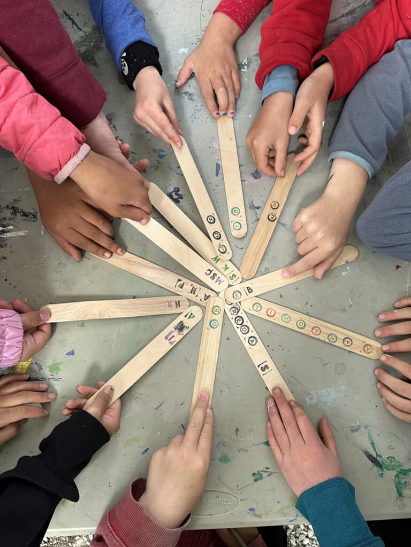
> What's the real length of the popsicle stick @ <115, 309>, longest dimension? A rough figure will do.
0.15 metres
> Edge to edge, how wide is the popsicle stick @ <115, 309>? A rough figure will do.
0.02 metres
